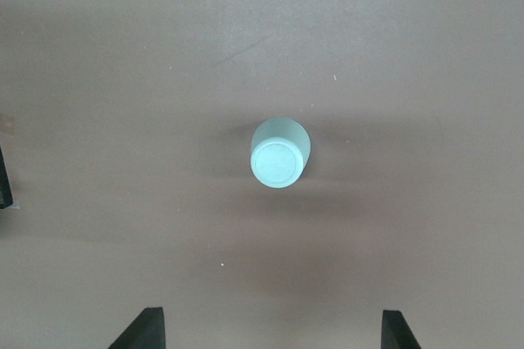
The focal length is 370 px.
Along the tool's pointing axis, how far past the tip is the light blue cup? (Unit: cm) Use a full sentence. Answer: The remaining forward travel before the fingers are even with the light blue cup is 23 cm.
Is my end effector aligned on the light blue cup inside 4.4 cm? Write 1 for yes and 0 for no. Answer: 0
